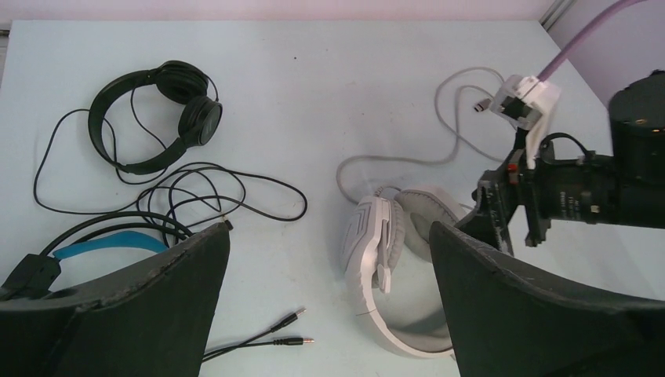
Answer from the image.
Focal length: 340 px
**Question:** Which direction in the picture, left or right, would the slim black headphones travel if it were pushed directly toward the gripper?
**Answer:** right

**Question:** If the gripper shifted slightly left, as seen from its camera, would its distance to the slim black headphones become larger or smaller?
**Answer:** smaller

